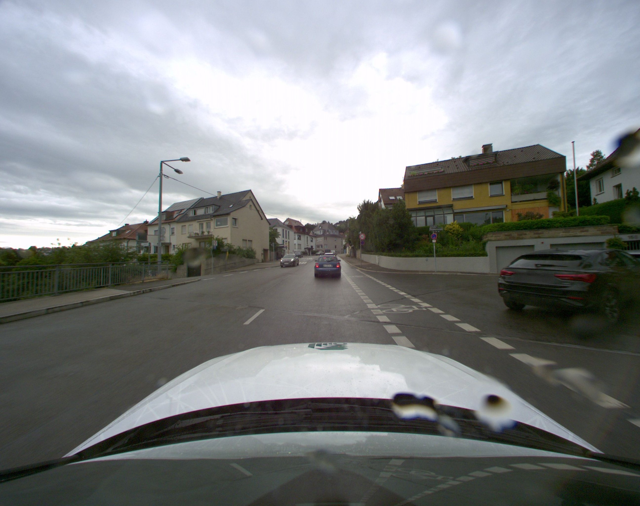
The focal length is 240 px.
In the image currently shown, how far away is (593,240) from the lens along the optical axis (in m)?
15.9

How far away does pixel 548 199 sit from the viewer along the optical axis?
70.9 ft

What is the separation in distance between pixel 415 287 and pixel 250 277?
11578 millimetres

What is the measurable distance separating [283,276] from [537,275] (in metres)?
13.4

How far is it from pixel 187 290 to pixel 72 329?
6.06 m

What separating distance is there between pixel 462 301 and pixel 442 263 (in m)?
13.4

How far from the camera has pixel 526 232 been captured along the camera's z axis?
1736cm

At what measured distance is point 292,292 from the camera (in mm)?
9689

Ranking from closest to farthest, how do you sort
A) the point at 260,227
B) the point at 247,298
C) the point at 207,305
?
1. the point at 207,305
2. the point at 247,298
3. the point at 260,227

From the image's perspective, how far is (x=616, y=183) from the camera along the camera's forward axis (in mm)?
25350

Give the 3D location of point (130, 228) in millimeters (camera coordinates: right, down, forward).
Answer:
(-41008, -4903, 50678)

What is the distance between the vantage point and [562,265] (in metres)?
4.96

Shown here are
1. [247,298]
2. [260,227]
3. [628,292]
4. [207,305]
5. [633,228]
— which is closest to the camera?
[628,292]

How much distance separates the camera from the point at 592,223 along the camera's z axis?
16.1 meters

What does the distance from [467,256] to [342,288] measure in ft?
44.3

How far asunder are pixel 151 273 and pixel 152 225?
113ft

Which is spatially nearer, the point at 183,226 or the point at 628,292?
the point at 628,292

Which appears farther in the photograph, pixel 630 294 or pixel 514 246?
pixel 514 246

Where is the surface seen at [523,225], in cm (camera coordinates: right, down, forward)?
(1459, -189, 1753)

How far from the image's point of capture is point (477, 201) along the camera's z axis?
2367cm

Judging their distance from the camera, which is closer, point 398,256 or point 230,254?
point 398,256

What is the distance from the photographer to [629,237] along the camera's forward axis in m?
15.2

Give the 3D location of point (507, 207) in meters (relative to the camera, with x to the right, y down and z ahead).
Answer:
(17.33, -4.07, 22.70)
